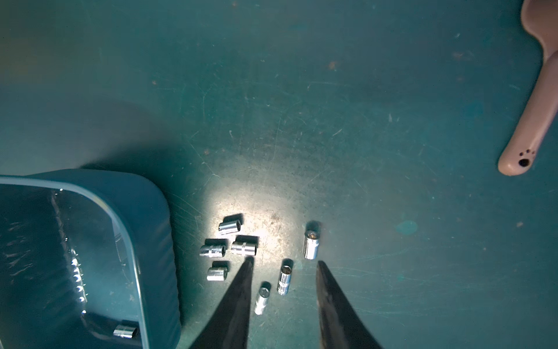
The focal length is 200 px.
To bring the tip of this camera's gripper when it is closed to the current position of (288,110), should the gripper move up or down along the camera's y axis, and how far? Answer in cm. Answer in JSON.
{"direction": "up", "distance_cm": 10.1}

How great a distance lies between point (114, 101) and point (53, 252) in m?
0.189

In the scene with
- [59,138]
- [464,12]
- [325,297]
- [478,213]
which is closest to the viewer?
[325,297]

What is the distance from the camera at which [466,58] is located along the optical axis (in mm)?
157

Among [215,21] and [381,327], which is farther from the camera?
[381,327]

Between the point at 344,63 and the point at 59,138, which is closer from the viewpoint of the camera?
the point at 344,63

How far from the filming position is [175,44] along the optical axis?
18.0 centimetres

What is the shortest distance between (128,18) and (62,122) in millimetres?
128

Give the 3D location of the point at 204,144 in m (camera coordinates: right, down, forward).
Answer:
(-0.073, -0.023, 0.196)

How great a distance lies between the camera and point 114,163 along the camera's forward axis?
212mm

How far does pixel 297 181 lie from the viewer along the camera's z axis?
0.636ft

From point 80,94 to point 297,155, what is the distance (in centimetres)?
22.9

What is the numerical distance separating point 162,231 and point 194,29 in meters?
0.180

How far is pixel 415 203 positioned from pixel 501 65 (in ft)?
0.398

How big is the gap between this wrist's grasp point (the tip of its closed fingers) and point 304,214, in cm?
10.9

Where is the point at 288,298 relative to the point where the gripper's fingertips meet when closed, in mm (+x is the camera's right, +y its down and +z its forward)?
(12, 88, 130)

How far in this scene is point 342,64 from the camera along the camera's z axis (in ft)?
0.552

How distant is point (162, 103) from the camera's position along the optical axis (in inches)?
7.58

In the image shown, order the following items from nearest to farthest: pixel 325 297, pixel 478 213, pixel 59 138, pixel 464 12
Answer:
pixel 325 297
pixel 464 12
pixel 478 213
pixel 59 138

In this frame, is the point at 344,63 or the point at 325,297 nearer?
the point at 325,297

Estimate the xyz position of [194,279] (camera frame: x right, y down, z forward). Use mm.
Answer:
(-100, 124, 234)

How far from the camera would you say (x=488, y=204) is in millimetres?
179

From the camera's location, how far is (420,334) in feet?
0.708

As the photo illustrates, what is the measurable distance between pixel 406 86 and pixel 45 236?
40.4 centimetres

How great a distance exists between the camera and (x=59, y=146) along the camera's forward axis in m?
0.215

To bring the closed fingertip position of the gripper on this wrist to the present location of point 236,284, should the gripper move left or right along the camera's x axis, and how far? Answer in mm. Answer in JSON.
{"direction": "left", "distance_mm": 17}

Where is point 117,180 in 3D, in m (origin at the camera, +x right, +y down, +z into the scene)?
(-0.145, 0.010, 0.177)
